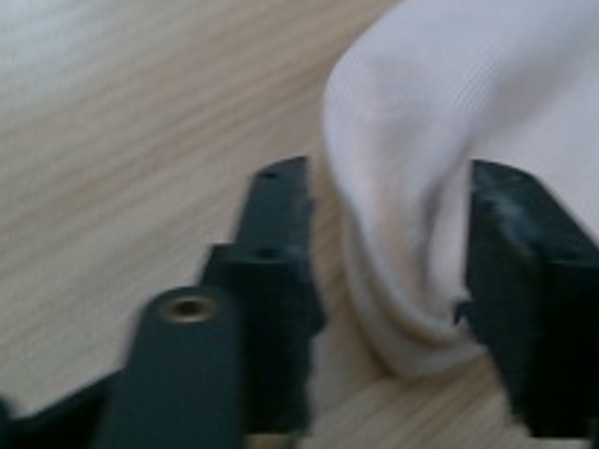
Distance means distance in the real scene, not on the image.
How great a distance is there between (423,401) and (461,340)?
1.7 cm

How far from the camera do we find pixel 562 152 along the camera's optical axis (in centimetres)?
13.7

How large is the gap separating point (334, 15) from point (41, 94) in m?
0.077

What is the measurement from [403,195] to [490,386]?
41 millimetres

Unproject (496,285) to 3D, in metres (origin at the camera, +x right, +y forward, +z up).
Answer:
(0.027, 0.085, -0.008)

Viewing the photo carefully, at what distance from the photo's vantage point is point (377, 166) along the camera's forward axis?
10.1cm

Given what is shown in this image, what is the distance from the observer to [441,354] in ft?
0.360

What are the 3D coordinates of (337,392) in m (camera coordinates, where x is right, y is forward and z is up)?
(0.007, 0.114, -0.030)

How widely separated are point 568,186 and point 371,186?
0.182ft

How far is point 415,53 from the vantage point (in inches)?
4.59

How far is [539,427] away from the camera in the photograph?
78mm

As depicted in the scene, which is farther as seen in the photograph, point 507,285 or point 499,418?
point 499,418

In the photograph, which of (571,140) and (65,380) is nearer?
(65,380)

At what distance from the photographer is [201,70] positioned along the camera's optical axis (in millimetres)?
151

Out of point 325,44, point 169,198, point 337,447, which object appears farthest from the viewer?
point 325,44

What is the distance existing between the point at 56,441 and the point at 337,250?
0.208 ft

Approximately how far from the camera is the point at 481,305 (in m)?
0.090

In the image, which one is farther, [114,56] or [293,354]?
[114,56]

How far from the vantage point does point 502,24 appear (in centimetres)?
14.7

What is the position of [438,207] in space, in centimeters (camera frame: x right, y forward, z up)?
(2.3, 10.4, 0.3)

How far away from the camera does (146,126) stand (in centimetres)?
14.1

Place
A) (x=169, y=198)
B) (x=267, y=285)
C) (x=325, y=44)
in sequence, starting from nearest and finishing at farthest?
(x=267, y=285)
(x=169, y=198)
(x=325, y=44)

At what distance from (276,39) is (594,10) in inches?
3.39
